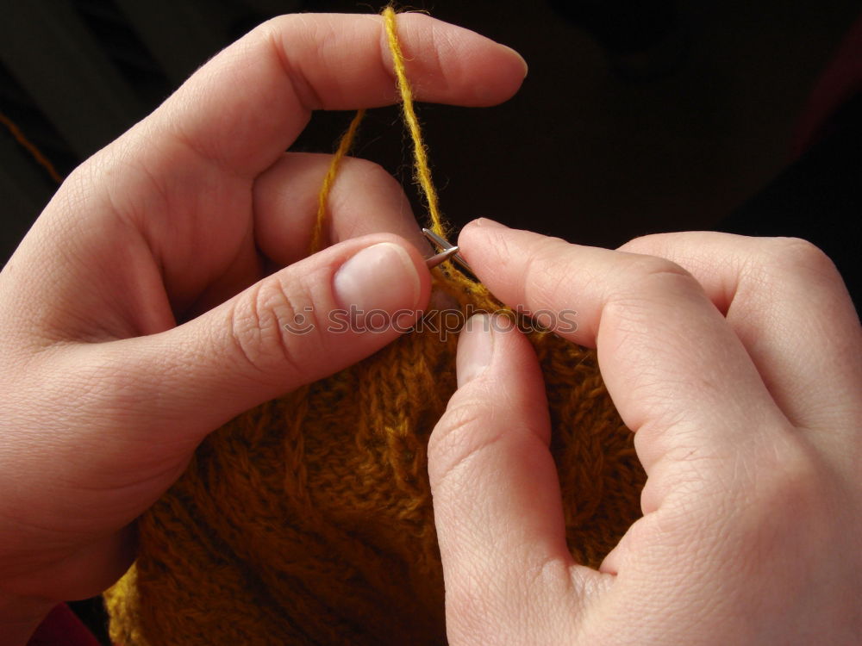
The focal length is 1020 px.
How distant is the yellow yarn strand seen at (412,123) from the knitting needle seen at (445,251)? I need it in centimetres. roughly 2.7 cm
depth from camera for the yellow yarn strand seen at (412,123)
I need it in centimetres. roughly 20.8 cm
